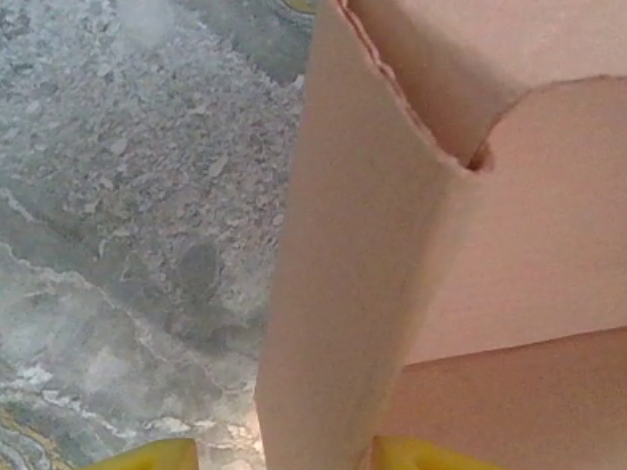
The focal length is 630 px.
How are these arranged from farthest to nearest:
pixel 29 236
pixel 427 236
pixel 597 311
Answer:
pixel 597 311
pixel 29 236
pixel 427 236

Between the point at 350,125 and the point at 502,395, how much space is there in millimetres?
97

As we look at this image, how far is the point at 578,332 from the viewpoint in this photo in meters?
0.166

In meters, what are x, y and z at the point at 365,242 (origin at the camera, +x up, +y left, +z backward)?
(-0.001, -0.006, -0.074)

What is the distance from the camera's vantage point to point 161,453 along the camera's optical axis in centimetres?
8.2

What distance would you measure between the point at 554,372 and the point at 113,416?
105 mm

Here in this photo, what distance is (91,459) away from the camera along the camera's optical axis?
0.421ft

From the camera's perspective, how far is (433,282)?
6.4 cm

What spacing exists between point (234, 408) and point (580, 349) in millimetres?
89

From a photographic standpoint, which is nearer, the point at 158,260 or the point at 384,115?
the point at 384,115

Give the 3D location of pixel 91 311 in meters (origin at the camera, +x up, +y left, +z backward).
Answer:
(-0.016, 0.045, -0.125)

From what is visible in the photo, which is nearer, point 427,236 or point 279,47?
point 427,236

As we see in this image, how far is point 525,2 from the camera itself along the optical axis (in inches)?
2.82

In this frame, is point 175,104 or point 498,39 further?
point 175,104

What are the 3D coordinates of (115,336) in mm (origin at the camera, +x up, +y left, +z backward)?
(-21, 42, -129)

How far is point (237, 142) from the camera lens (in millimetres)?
141

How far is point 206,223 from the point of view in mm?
138

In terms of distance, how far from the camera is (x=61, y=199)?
0.119 m

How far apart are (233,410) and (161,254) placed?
4.3 centimetres

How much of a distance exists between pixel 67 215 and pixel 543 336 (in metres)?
0.118

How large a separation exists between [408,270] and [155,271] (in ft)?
0.263

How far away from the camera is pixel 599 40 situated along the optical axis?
2.58 inches

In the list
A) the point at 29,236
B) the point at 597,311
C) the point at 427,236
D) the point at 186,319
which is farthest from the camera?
the point at 597,311
